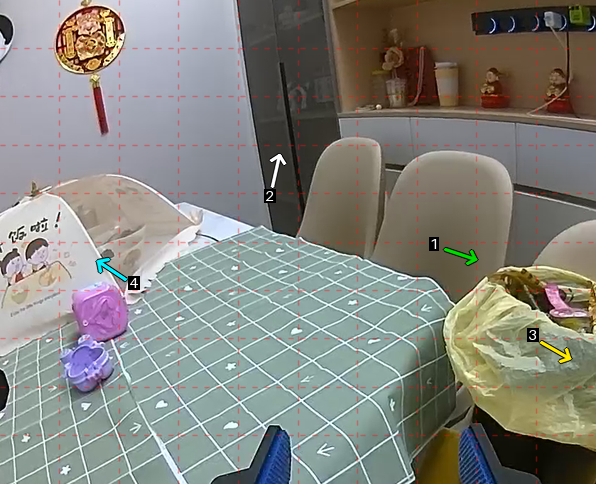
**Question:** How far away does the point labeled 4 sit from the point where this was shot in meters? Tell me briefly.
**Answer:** 0.789 m or so.

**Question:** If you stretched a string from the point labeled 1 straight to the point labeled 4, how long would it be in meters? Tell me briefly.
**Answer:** Looks like 0.794 m.

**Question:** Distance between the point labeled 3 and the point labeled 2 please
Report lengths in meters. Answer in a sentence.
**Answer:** It's about 2.102 m.

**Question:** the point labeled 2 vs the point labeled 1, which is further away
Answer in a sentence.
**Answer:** The point labeled 2 is the farther one.

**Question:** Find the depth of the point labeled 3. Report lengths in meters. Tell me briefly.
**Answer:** Around 0.323 m.

